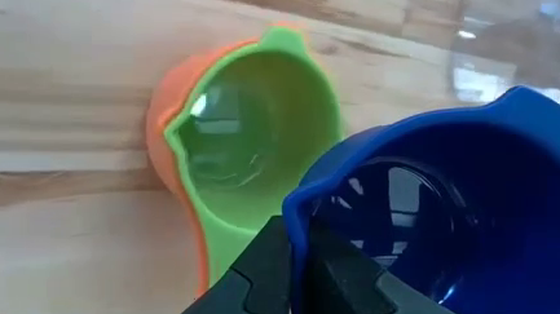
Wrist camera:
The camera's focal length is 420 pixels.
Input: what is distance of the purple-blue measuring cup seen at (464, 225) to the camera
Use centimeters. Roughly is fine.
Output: Close to 14 cm.
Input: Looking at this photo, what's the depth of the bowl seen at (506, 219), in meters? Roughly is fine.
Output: Somewhere near 0.13 m.
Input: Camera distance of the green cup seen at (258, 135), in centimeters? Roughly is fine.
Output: That's 23 cm.
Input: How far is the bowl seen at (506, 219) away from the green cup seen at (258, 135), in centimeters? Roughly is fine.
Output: Roughly 13 cm.
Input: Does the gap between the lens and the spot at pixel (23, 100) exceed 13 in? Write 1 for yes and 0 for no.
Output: 0
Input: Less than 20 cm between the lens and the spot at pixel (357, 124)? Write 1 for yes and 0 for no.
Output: 0
